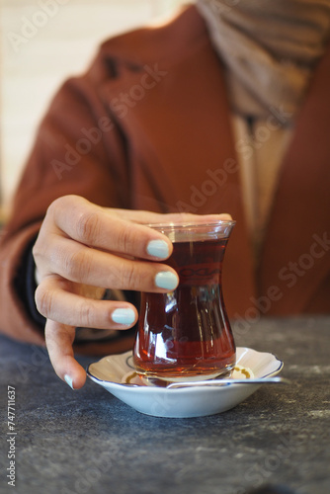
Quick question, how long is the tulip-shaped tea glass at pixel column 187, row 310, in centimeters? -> 9.5 cm
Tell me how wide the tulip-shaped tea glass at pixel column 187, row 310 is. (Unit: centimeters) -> 5.3 cm
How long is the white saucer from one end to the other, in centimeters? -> 10.3 cm
